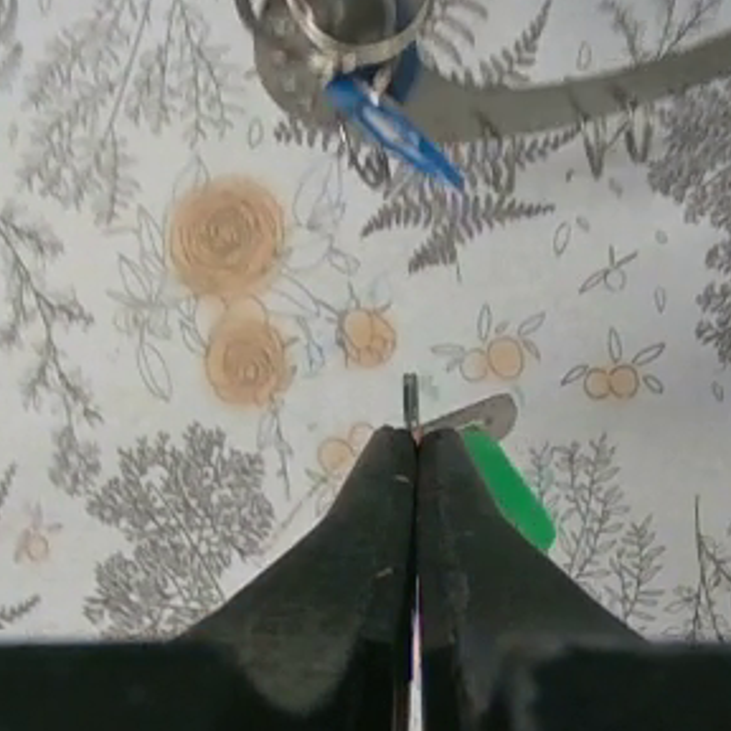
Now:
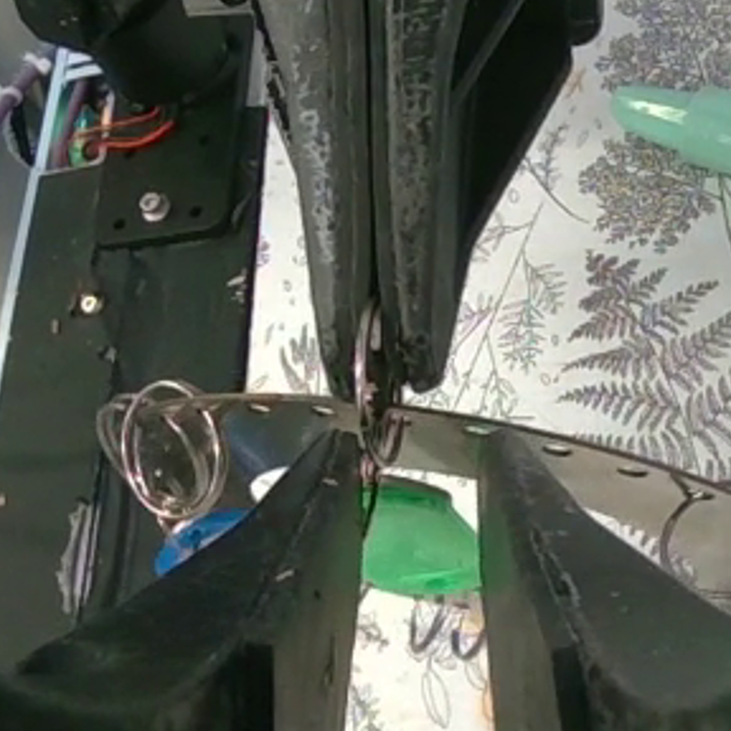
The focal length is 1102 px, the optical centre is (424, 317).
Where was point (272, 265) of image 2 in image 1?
out of view
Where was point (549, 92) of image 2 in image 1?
moved
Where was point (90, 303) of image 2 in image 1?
out of view
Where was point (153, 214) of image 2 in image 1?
out of view
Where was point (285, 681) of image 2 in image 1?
on the gripper
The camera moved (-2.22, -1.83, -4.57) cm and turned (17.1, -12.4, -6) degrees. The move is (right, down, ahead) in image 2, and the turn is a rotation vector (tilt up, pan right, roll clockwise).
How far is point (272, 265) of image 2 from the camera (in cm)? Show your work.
Match in image 1: out of view, so can't triangulate
Depth by eye ~ 49.5 cm
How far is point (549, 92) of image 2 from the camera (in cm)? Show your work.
Match in image 1: it moved, so can't triangulate
Depth by eye ~ 18.4 cm
